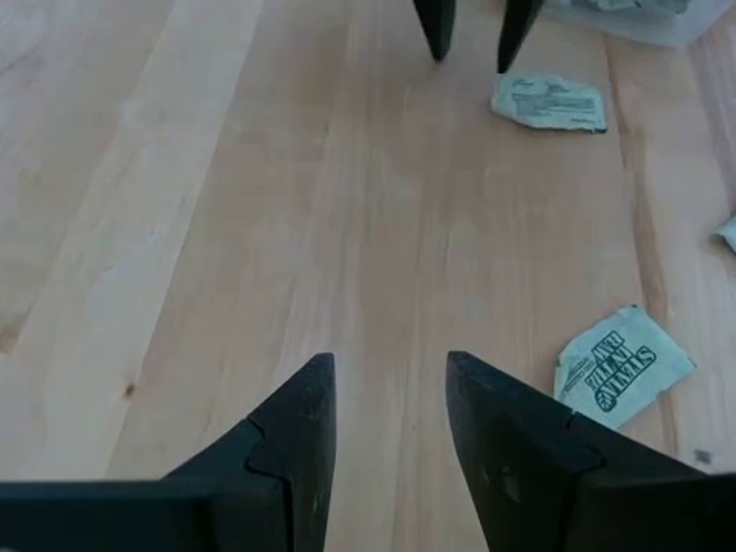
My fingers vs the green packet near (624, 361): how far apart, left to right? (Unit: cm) 9.4 right
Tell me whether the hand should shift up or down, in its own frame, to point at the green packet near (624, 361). down
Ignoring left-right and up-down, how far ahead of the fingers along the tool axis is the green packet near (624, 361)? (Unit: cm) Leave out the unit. 6.5
